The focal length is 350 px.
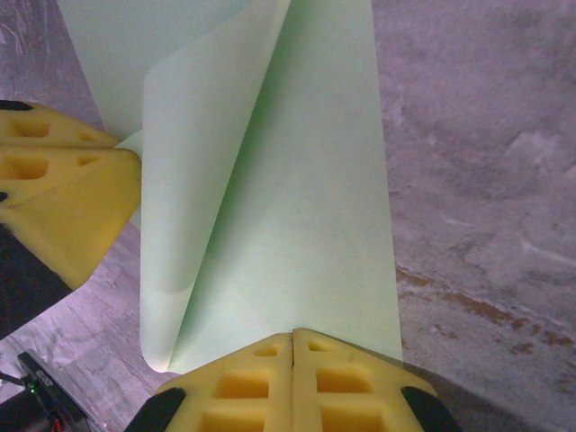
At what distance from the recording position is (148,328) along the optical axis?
0.115 metres

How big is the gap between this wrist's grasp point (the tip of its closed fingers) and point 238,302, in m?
0.021

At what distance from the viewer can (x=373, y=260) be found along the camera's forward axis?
7.0 centimetres

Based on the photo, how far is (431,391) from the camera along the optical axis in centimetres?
6.4

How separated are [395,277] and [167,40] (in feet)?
0.257

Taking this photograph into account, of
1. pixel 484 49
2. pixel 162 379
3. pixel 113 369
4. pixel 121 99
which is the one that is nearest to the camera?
pixel 484 49

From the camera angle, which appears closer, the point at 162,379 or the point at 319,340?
the point at 319,340

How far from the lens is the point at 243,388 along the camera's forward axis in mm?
73

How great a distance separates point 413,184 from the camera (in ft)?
0.198

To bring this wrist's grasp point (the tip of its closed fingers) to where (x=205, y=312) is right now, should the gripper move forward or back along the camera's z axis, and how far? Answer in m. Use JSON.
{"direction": "forward", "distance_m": 0.022}

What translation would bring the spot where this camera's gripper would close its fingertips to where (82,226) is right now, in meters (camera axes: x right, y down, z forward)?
(-0.058, -0.033, 0.002)

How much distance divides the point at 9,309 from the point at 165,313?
41mm

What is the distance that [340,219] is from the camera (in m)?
0.071

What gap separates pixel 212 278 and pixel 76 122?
6.4 centimetres

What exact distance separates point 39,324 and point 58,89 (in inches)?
11.60

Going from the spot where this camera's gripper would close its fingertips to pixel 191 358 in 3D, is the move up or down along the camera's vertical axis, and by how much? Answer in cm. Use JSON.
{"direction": "down", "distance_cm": 1.9}

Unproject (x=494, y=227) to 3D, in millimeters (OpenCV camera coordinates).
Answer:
(32, 2, 54)

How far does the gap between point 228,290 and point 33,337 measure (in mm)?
402

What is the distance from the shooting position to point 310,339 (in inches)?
3.31

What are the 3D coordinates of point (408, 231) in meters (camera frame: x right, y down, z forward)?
(0.022, 0.003, 0.064)

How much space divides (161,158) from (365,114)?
0.147 ft

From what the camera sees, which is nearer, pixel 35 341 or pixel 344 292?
pixel 344 292

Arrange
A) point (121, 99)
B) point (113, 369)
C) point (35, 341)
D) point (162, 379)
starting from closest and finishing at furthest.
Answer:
1. point (121, 99)
2. point (162, 379)
3. point (113, 369)
4. point (35, 341)

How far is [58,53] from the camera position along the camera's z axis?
4.97 inches

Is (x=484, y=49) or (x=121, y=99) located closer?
(x=484, y=49)

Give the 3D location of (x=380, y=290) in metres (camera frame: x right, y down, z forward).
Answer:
(0.019, 0.015, 0.072)

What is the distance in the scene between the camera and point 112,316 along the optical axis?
0.188 meters
